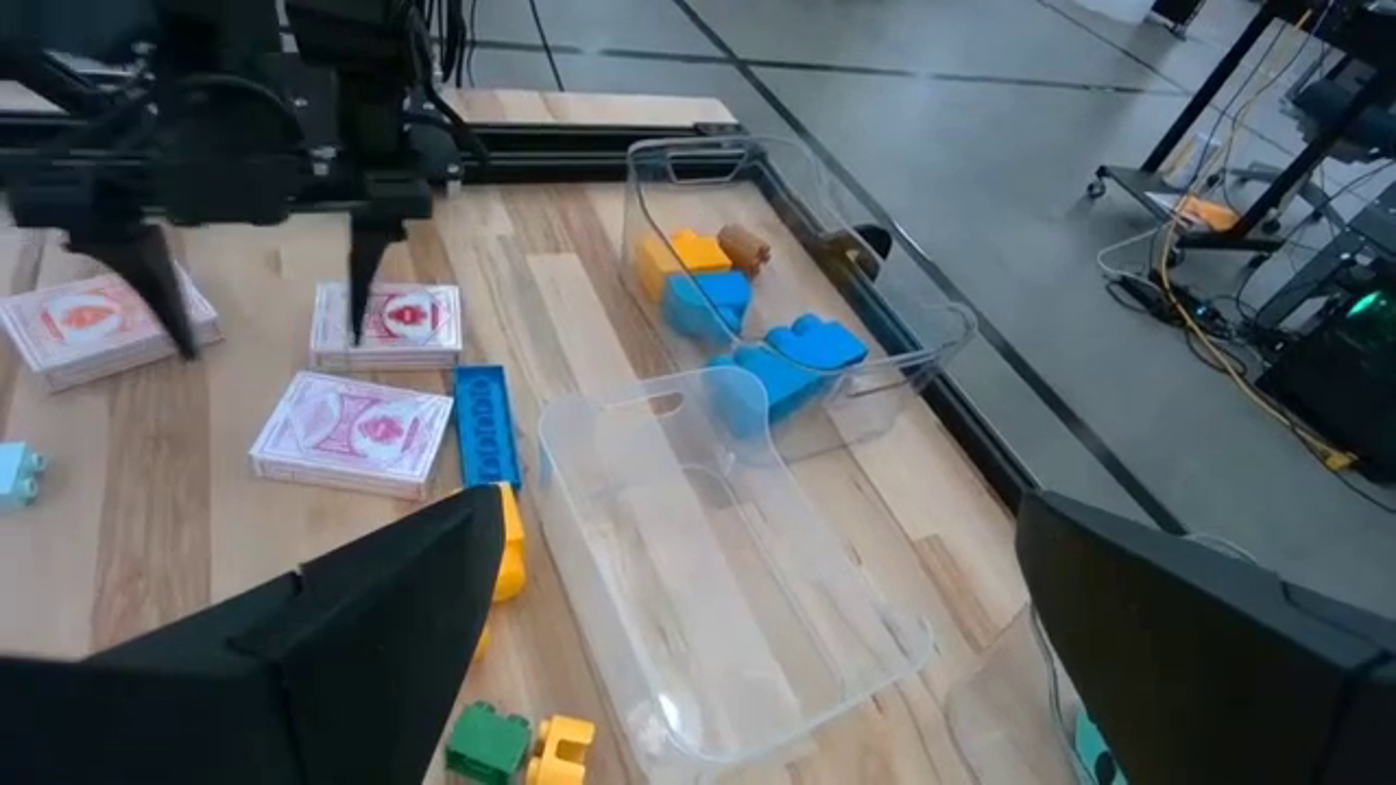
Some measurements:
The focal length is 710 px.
[request] How wide does the red-and-white card pack @ 352,435 measure?
(a) 0.9 inches (b) 1.8 inches (c) 3.7 inches (d) 7.6 inches
[reply] (c)
[request] What is the Euclidean distance between the red-and-white card pack @ 352,435 and the small blue toy @ 483,391?
(a) 7.0 inches (b) 3.2 inches (c) 10.4 inches (d) 4.8 inches
[reply] (b)
